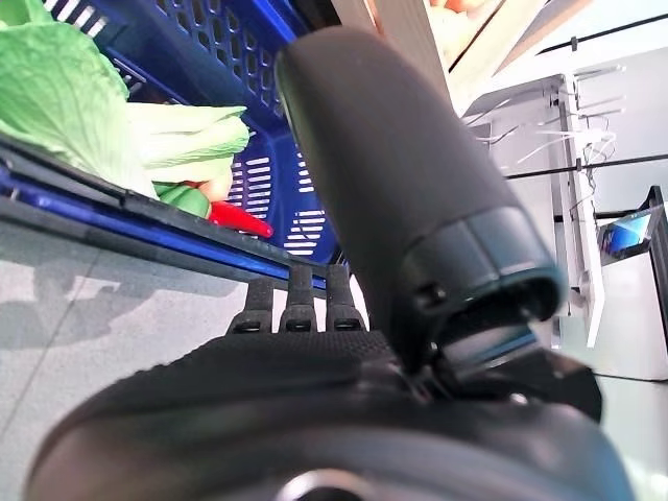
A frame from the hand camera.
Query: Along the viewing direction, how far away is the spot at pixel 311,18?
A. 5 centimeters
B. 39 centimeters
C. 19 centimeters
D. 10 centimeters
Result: B
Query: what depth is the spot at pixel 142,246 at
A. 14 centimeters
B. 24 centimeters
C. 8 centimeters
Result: B
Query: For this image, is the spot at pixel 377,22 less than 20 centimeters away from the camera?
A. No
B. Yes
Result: A
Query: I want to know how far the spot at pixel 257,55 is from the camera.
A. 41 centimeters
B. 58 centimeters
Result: A
